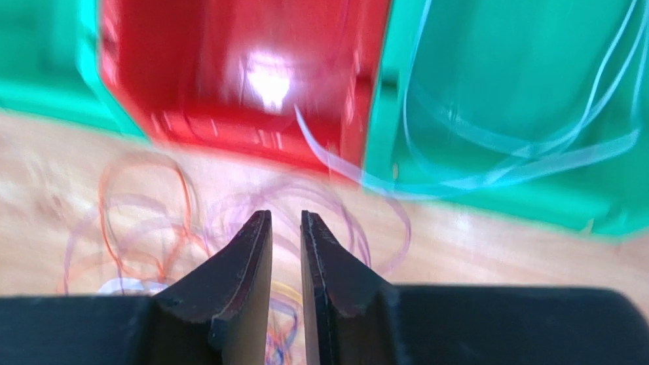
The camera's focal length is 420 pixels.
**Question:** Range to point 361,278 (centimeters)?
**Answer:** The distance between the lens and point 361,278 is 8.6 centimeters.

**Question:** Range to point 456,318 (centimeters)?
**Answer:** The distance between the lens and point 456,318 is 3.4 centimeters.

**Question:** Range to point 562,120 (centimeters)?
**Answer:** The distance between the lens and point 562,120 is 22.2 centimeters.

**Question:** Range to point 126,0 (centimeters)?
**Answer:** The distance between the lens and point 126,0 is 17.0 centimeters.

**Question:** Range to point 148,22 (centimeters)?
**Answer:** The distance between the lens and point 148,22 is 19.0 centimeters.

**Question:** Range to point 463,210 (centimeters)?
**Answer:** The distance between the lens and point 463,210 is 24.6 centimeters.

